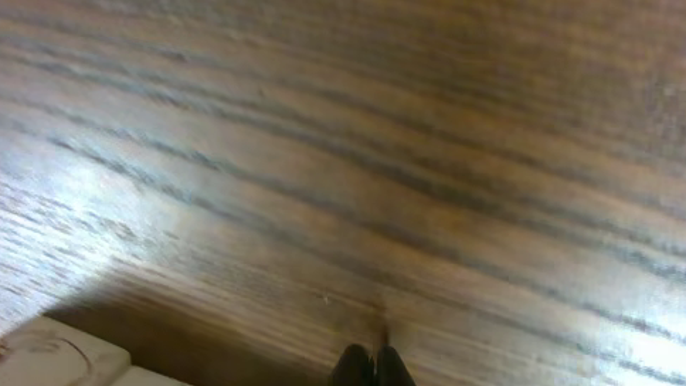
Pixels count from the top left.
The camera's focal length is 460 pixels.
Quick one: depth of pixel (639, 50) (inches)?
2.6
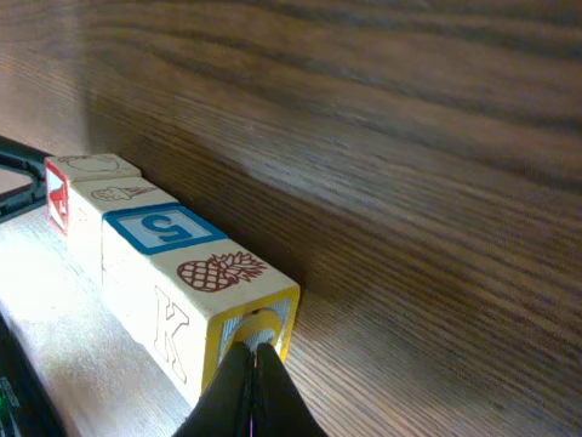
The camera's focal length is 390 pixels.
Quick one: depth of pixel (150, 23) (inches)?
5.5
